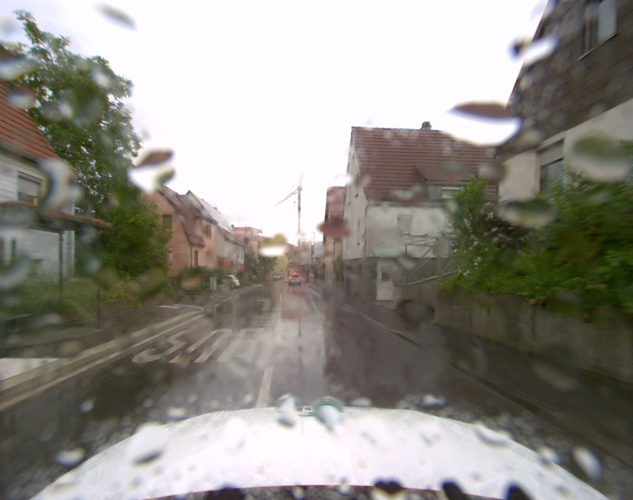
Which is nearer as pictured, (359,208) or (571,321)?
(571,321)

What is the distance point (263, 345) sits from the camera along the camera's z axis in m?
7.19

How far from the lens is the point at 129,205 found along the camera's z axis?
58.7 feet

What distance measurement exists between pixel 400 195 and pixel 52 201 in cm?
1483

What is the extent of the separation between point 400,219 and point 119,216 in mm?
13602

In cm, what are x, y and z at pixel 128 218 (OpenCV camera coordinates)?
(-856, -140, 1559)

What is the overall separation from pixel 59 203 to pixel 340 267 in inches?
719

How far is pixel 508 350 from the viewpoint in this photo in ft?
20.0

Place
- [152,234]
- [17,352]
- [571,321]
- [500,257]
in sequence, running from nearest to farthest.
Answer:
[571,321] → [17,352] → [500,257] → [152,234]

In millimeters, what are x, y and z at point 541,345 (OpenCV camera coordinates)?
(3673, 1548, 5660)

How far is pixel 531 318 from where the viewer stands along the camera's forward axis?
590 cm

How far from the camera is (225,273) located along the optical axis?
3558 centimetres

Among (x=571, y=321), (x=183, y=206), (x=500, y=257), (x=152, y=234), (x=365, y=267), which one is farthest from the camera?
(x=183, y=206)

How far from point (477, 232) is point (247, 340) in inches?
248

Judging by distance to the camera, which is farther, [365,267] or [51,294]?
[365,267]

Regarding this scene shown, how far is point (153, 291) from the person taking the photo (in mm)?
15311

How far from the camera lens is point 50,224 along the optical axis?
22.8ft

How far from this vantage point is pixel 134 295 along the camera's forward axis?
43.7ft

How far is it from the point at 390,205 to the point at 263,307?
56766 mm

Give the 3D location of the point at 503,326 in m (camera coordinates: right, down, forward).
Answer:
(3.60, 1.47, 6.68)

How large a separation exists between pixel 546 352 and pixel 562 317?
69 centimetres

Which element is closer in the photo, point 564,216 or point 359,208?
point 564,216

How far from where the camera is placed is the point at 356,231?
21.0 m
